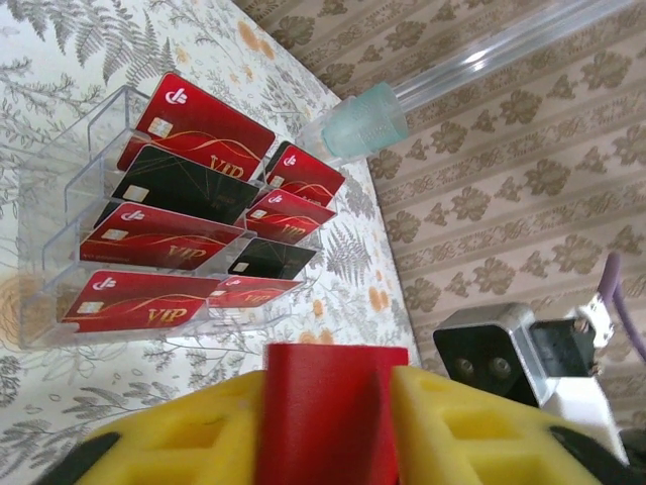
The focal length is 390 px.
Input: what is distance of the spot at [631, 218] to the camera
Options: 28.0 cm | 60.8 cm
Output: 60.8 cm
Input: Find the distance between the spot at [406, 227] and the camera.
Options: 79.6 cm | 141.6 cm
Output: 79.6 cm
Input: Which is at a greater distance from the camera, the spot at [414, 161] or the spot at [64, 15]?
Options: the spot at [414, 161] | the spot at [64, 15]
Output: the spot at [414, 161]
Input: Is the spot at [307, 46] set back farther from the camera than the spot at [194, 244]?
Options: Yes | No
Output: Yes
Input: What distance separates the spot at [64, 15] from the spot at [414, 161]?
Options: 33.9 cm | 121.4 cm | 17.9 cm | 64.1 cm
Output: 64.1 cm
